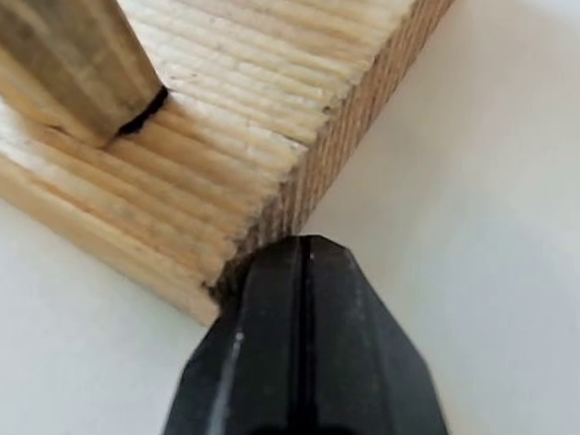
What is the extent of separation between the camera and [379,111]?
0.400ft

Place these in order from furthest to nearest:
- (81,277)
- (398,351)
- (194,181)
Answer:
(81,277)
(194,181)
(398,351)

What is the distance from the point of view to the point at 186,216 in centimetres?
7.9

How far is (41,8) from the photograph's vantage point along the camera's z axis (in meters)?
0.07

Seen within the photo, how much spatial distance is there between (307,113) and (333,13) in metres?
0.04

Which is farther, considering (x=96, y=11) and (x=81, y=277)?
(x=81, y=277)

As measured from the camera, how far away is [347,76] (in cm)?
9.5

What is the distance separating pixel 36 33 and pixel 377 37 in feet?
0.24

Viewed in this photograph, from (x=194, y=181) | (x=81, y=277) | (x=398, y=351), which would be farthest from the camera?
(x=81, y=277)

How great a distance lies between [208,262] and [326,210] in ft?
0.14

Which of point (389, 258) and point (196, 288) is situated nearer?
point (196, 288)

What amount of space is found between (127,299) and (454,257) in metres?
0.08

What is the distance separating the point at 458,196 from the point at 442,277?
24 millimetres

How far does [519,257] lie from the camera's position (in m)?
0.10

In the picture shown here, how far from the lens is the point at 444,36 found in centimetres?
13.6

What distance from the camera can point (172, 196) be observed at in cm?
8.2

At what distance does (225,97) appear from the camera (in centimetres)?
9.3

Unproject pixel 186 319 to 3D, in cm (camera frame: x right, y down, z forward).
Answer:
(-2.4, 2.4, 9.6)

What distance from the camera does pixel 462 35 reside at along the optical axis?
5.36 inches

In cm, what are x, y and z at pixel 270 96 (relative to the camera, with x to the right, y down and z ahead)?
(-0.4, -2.8, 9.3)

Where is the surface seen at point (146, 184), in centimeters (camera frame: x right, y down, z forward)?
(-2.9, -0.7, 8.3)
